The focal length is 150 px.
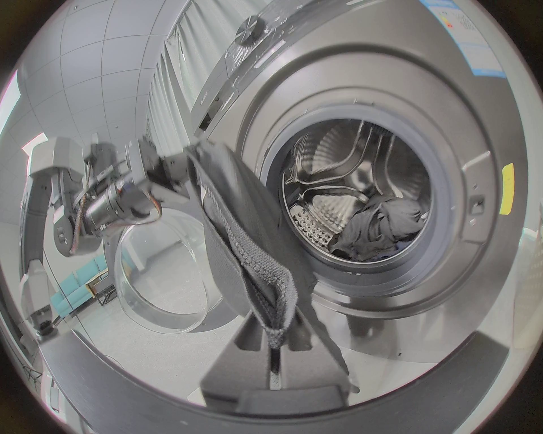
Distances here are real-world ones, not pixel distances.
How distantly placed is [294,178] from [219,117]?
37.0 cm

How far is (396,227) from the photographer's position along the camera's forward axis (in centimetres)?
26.4

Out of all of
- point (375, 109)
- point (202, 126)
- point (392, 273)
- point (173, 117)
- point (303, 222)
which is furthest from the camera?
point (173, 117)

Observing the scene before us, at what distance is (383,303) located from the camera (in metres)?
0.208

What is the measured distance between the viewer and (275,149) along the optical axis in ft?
0.735

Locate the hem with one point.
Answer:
(266, 282)

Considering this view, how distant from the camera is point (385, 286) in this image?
0.635 feet

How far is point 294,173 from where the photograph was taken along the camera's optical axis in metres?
0.564

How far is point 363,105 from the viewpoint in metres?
0.122

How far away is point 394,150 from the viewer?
0.307 m

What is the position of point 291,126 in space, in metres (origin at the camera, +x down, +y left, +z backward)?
(-0.129, -0.027, -0.190)

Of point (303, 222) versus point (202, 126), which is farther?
point (303, 222)

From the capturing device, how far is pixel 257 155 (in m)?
0.266

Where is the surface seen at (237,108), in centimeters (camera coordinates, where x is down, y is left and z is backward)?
(-19.6, 6.2, -22.6)

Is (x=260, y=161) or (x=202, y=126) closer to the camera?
(x=260, y=161)

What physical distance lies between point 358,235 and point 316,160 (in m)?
0.303

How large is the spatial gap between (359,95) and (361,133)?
11.76 inches

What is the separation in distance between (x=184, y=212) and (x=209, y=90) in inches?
10.80
